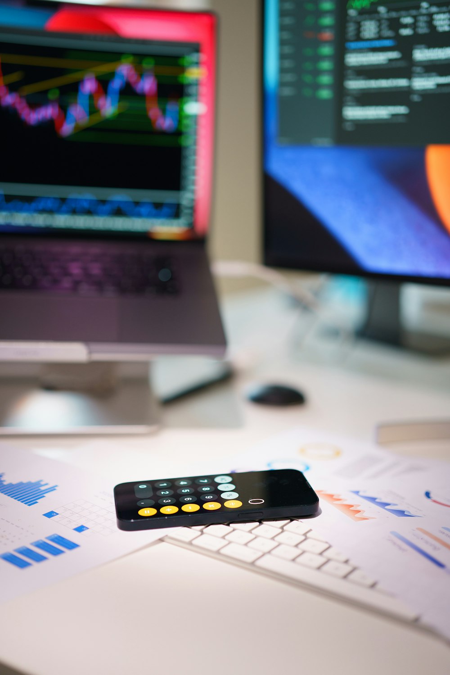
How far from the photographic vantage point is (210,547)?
41cm

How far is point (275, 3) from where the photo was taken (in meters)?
0.76

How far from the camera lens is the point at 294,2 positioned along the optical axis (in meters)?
0.75

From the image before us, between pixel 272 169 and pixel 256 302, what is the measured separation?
1.40 ft

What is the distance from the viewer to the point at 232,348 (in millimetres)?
892

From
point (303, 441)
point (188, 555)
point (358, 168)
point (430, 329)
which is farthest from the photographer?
point (430, 329)

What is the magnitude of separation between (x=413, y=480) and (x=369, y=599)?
0.55ft

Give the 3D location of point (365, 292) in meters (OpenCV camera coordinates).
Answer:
(0.22, -0.07, 0.98)

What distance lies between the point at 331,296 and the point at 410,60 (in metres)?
0.59

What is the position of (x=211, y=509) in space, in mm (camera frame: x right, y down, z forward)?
(-9, 122, 445)

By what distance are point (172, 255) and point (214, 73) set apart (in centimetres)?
23

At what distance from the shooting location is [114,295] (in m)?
0.70

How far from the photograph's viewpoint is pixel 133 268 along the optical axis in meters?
0.74

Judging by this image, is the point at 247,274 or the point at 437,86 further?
the point at 247,274

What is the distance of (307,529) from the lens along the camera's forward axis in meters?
0.43

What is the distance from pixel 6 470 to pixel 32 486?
0.04 meters

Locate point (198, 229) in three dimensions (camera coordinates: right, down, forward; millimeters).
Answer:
(-33, -136, 790)

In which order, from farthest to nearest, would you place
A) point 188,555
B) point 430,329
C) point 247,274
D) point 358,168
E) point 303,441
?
point 247,274 → point 430,329 → point 358,168 → point 303,441 → point 188,555

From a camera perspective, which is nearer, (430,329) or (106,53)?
(106,53)

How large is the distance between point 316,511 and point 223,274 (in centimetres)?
71

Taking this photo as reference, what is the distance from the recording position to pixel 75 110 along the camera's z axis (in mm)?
750

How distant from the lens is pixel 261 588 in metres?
0.38

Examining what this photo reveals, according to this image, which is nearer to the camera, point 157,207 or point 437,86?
point 437,86
